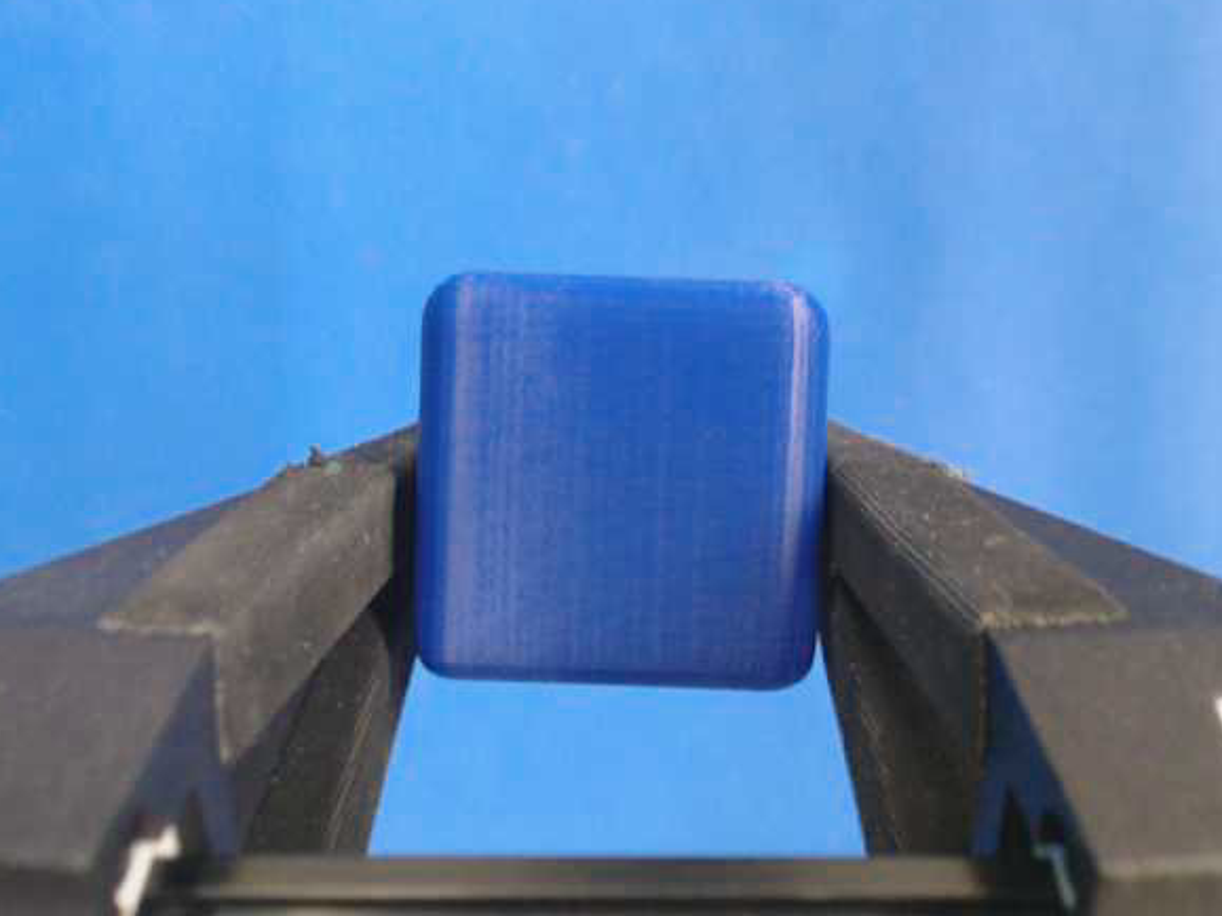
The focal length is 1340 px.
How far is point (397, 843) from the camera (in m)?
0.277
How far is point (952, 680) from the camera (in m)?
0.103
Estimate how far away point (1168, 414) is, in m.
0.282
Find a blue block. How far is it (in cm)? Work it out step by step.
Location: (621, 446)
Opposite edges: (418, 474), (821, 487)
Size in pixels = √((821 - 418)² + (487 - 474)²) = 403 px
Real size ≈ 4.0 cm
Distance from the camera = focal length · real size / size in pixels = 1340 · 4.0 / 403 = 13.3 cm
